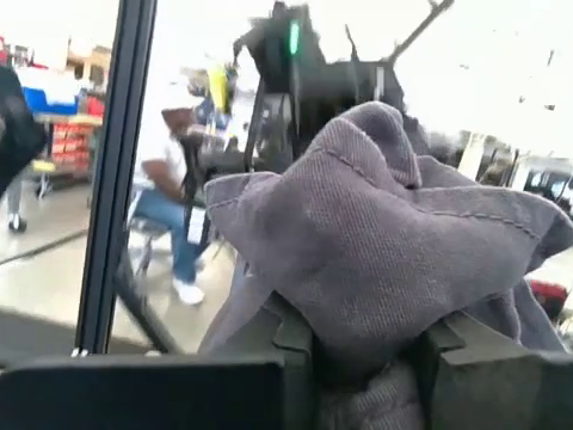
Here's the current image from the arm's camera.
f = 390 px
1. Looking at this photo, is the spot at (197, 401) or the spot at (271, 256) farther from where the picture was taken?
the spot at (271, 256)
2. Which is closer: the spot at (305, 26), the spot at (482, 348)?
the spot at (482, 348)
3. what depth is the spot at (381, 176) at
roughly 8.1 cm
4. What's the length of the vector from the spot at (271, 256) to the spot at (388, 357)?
roughly 3.0 cm
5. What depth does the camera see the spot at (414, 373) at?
roughly 6.7 cm
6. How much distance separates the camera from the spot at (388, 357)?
roughly 7.1 cm
